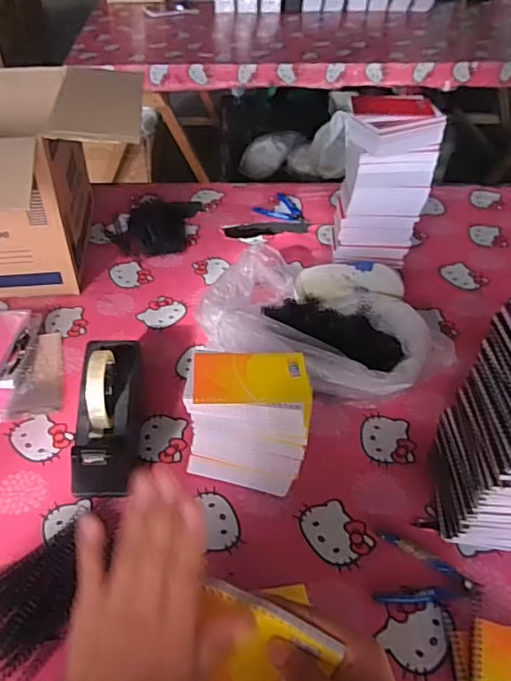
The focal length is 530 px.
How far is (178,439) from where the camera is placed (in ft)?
2.47

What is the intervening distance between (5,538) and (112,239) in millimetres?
650

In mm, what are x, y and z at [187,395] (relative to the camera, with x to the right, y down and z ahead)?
(-77, 61, 585)

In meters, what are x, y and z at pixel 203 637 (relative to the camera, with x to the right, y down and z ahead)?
(-0.034, 0.189, 0.334)

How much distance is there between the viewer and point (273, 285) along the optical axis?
93.6 cm

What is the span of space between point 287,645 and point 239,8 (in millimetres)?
2821

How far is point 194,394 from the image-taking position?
0.58m

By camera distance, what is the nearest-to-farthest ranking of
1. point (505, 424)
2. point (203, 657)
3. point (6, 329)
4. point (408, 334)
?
point (203, 657), point (505, 424), point (408, 334), point (6, 329)

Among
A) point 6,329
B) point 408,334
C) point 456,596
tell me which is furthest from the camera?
point 6,329

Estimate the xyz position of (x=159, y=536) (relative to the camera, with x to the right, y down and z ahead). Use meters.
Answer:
(-0.061, 0.123, 0.329)

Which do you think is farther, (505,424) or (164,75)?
(164,75)

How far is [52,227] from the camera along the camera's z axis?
33.57 inches

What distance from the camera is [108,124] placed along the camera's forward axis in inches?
31.45

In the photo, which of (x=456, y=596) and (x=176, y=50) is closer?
(x=456, y=596)

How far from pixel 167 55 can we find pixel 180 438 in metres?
1.89

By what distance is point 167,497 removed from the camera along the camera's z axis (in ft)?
1.09

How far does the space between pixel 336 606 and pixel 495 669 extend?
16.1 centimetres

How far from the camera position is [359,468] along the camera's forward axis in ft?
2.41

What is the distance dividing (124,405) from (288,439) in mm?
225

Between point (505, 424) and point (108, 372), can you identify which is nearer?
point (505, 424)

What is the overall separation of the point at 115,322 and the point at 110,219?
346 millimetres

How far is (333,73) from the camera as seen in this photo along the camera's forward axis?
2028 millimetres

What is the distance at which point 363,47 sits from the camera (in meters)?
2.21
